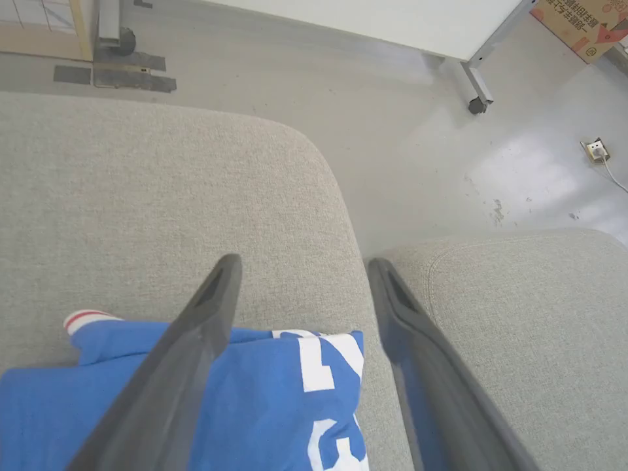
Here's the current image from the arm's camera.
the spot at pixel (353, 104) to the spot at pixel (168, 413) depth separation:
89 centimetres
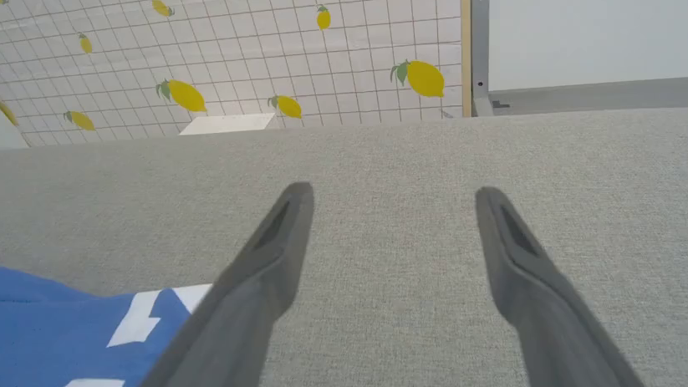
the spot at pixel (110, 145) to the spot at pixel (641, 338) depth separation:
32 centimetres
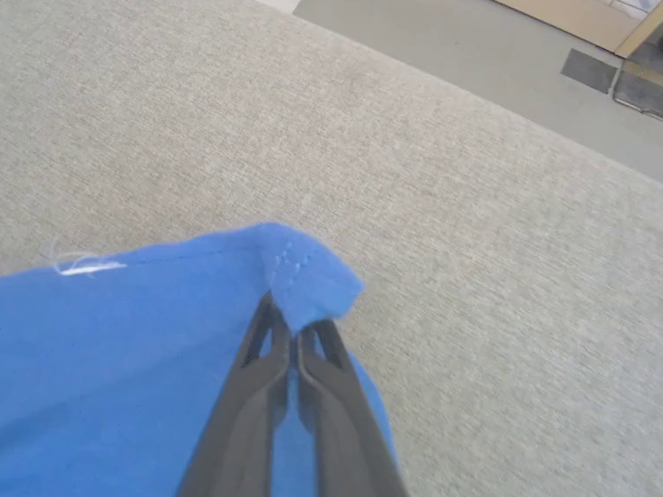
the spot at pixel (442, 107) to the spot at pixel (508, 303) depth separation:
4 centimetres
